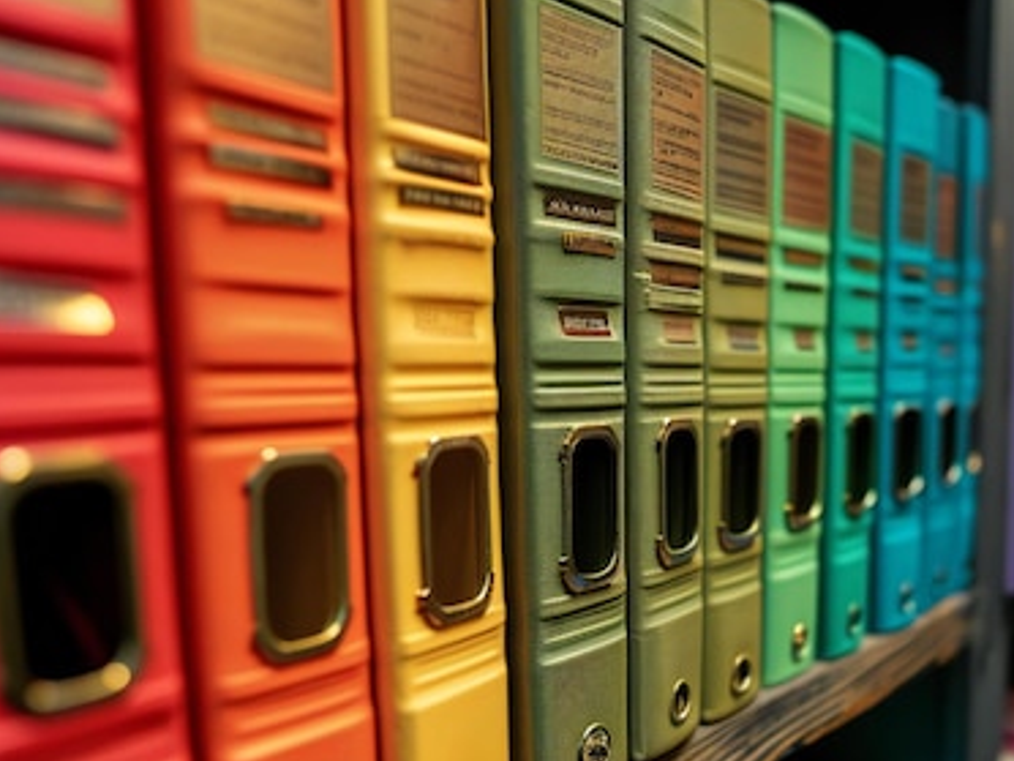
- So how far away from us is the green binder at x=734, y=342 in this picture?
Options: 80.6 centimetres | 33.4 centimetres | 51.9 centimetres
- 51.9 centimetres
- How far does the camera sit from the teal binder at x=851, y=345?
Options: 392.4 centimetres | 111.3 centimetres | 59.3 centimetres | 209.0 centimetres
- 59.3 centimetres
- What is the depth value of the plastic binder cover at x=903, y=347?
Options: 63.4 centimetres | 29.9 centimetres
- 63.4 centimetres
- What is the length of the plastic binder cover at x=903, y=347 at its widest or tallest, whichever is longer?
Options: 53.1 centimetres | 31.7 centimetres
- 31.7 centimetres
